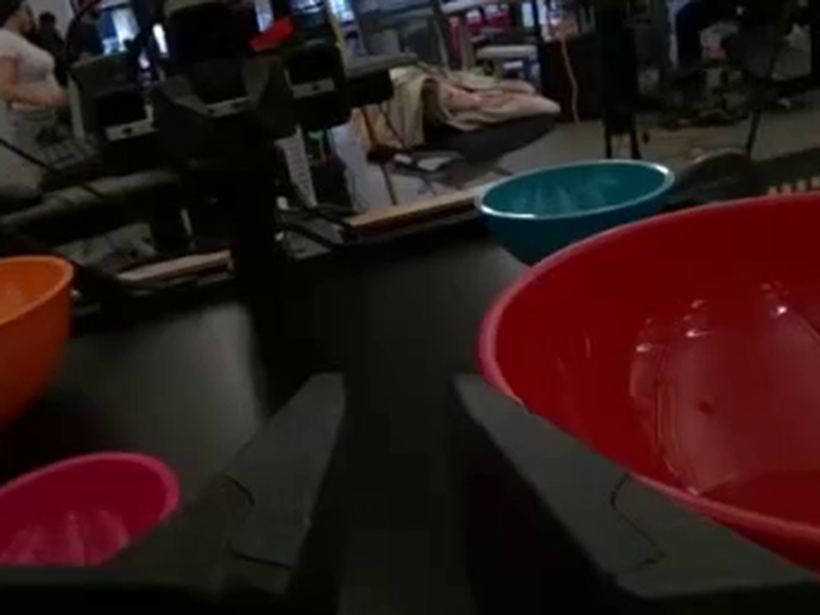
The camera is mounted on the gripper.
[request] Is the red bowl at pixel [802, 351] to the right or left of the gripper in the image?
A: right B: left
[reply] A
[request] With the gripper held still, would the pink bowl at pixel [77, 508] need to move right to line up with it?
A: Yes B: No
[reply] A
[request] If the gripper has to get closer to the pink bowl at pixel [77, 508], which way should it move vertically in the image, down or up?
A: up B: down
[reply] B
[request] The red bowl at pixel [802, 351] remains still. In the picture, must the pink bowl at pixel [77, 508] travel down or up to get to it?
A: down B: up
[reply] B
